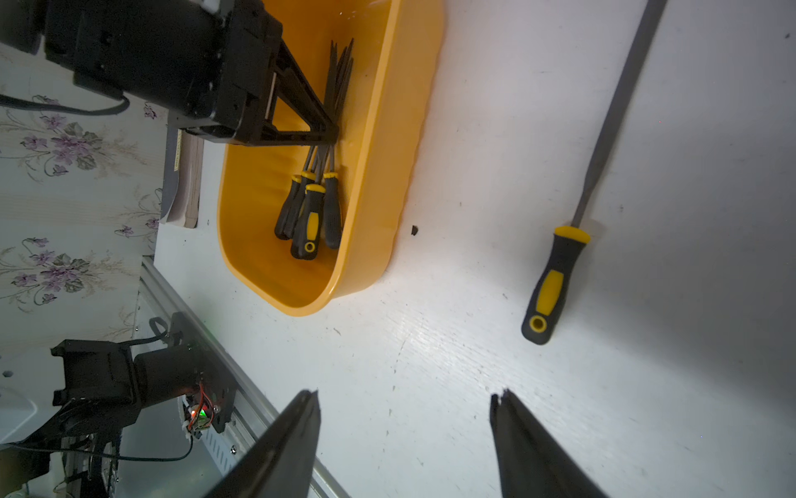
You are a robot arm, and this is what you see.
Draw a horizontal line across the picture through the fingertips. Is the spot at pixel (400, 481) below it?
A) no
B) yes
B
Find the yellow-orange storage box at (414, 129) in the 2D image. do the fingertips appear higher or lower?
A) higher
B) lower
B
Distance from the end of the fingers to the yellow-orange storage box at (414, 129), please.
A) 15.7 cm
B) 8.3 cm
A
